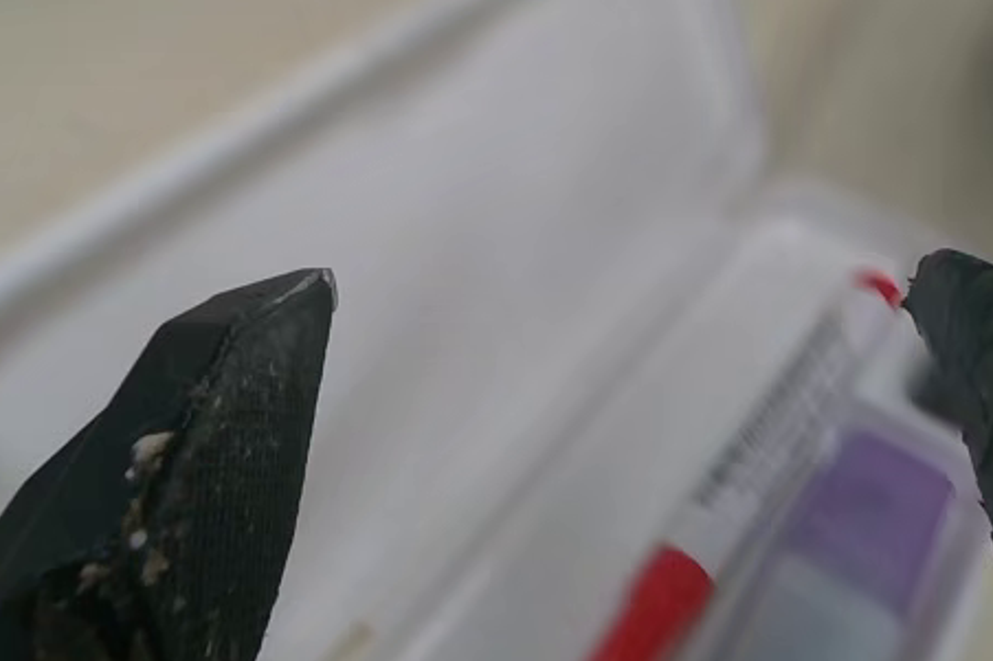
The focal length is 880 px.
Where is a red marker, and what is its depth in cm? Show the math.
Pixel: (675, 585)
Endpoints: (707, 472), (765, 512)
Apparent size = √((765 − 707)² + (512 − 472)²) = 70 px
Actual size ≈ 1.4 cm
Depth = focal length × actual size / apparent size = 880 × 1.4 / 70 = 17.6 cm
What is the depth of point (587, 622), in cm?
17.1
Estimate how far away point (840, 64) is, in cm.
31.7
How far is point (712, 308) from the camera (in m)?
0.226
